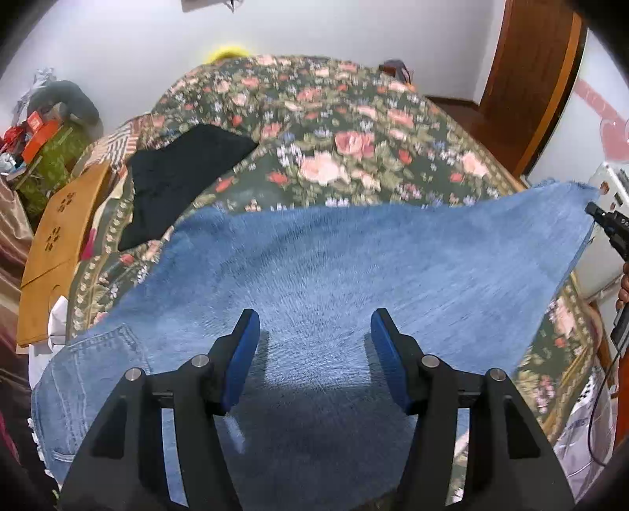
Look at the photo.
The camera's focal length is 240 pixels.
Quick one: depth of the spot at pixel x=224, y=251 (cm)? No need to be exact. about 17 cm
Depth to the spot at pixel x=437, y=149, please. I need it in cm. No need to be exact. about 34 cm
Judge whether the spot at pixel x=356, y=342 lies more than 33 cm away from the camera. no
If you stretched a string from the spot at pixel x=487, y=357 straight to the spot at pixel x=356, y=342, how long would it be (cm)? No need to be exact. about 10 cm
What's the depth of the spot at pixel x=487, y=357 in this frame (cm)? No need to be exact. about 13 cm
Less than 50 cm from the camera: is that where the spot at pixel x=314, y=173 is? yes
